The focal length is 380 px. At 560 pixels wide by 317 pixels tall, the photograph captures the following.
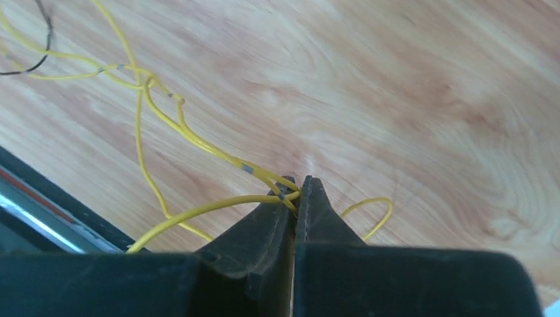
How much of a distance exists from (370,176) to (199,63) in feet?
0.370

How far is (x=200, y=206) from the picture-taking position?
223 millimetres

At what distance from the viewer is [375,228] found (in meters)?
0.215

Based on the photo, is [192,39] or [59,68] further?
[59,68]

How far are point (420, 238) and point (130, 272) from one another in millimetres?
201

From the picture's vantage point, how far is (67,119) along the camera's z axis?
0.828 ft

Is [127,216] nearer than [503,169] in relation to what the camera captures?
No

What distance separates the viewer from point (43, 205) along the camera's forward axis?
0.296m

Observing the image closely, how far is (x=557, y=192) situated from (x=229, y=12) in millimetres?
189

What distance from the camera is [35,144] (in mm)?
269

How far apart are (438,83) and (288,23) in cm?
8.0

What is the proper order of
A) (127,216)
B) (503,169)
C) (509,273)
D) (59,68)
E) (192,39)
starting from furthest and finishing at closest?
(127,216) > (59,68) > (192,39) > (503,169) > (509,273)

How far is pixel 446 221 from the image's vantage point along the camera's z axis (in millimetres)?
201

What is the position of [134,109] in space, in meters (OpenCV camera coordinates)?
(-0.088, -0.030, 0.234)

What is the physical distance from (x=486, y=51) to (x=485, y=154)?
5.1 cm

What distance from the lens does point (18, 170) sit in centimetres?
28.7

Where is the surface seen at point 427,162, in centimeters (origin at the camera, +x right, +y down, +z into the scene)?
(7.7, 0.2, 19.2)

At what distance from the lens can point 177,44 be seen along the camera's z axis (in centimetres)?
20.9

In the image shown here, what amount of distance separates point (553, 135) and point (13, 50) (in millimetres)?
311

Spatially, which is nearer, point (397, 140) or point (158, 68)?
point (397, 140)

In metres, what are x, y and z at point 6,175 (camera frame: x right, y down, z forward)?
(-0.202, 0.012, 0.295)

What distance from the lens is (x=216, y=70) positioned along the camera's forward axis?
20.8 cm

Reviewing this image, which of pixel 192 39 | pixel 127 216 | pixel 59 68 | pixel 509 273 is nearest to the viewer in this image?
pixel 509 273
